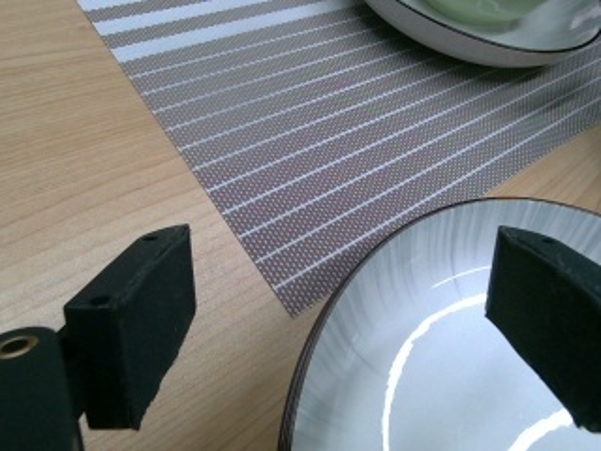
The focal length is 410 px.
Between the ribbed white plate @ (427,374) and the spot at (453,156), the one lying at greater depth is the spot at (453,156).
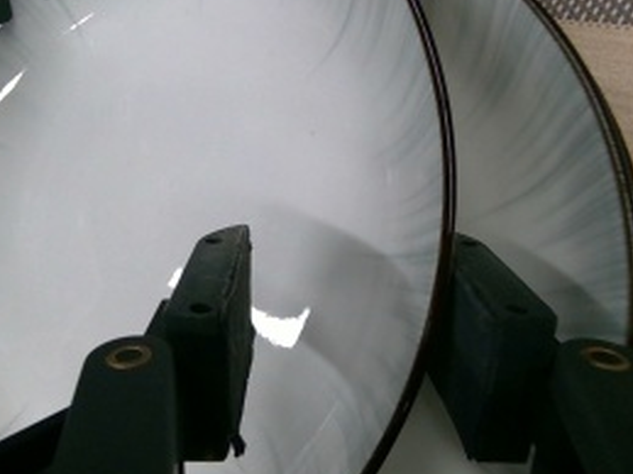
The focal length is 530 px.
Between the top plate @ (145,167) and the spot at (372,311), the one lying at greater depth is the top plate @ (145,167).
